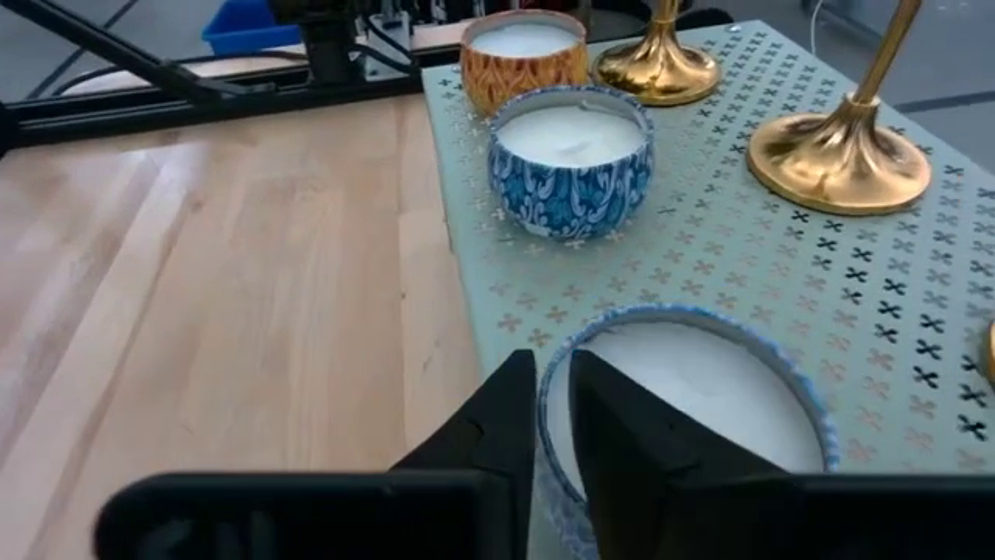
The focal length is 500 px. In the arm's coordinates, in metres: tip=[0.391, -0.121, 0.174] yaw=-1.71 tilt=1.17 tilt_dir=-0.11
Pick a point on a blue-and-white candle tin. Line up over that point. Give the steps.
Blue-and-white candle tin: pixel (701, 388)
Going straight down, the gripper lands: below the picture
Gap right in the picture ≈ 0.037 m
Gap up in the picture ≈ 0.003 m
Picture right, in the arm's axes = (cos(yaw), sin(yaw)) = (cos(-1.71), sin(-1.71)) = (-0.139, -0.990)
Picture up, in the arm's axes = (-sin(yaw), cos(yaw)) = (0.990, -0.139)
Move = gap right × picture right + gap up × picture up = 0.037 × (-0.139, -0.990) + 0.003 × (0.990, -0.139) = (-0.002, -0.037) m
Goal = tip + move = (0.391, -0.121) + (-0.002, -0.037) = (0.389, -0.158) m
Length of the move = √((-0.002)² + (-0.037)²) = 0.037 m
Lined up before moving (within 0.02 m)? 0.037 ≥ 0.02, so no
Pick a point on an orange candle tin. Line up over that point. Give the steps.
Orange candle tin: pixel (523, 56)
Going straight down, the gripper lands: below the picture
Gap right in the picture ≈ 0.001 m
Gap up in the picture ≈ 0.161 m
Picture right, in the arm's axes = (cos(yaw), sin(yaw)) = (cos(-1.71), sin(-1.71)) = (-0.139, -0.990)
Picture up, in the arm's axes = (-sin(yaw), cos(yaw)) = (0.990, -0.139)
Move = gap right × picture right + gap up × picture up = 0.001 × (-0.139, -0.990) + 0.161 × (0.990, -0.139) = (0.159, -0.023) m
Goal = tip + move = (0.391, -0.121) + (0.159, -0.023) = (0.550, -0.144) m
Length of the move = √(0.159² + (-0.023)²) = 0.161 m
Lined up before moving (within 0.02 m)? 0.161 ≥ 0.02, so no
